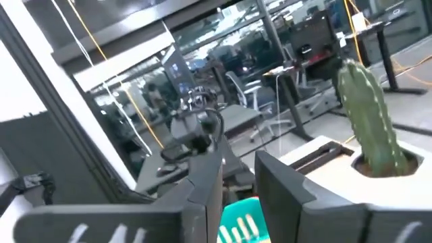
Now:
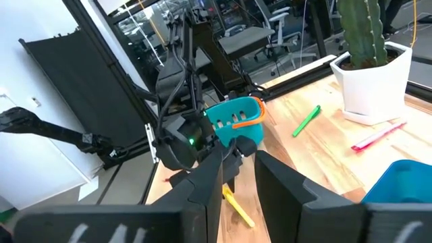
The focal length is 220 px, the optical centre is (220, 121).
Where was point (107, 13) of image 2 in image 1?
[85, 90]
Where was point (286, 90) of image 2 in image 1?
hidden
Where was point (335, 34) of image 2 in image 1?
[303, 100]
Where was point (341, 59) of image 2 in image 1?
[355, 158]
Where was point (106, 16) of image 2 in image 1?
[83, 93]
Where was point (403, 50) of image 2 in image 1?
[423, 157]
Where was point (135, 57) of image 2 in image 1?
[111, 131]
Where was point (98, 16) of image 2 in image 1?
[74, 93]
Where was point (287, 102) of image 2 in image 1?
hidden
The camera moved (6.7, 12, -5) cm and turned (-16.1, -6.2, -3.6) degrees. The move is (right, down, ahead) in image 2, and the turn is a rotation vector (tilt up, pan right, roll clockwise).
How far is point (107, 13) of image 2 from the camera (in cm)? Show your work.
Match in image 1: (85, 90)
Lens distortion: small
Without the rotation = (85, 90) rotated by (16.1, 6.2, 3.6) degrees = (110, 18)
Shift in y = 18 − 13 = 5 px, too small to triangulate
Estimated depth ≈ 336.3 cm
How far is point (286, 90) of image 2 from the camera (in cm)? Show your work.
Match in image 1: hidden, so can't triangulate
Estimated depth ≈ 79.9 cm
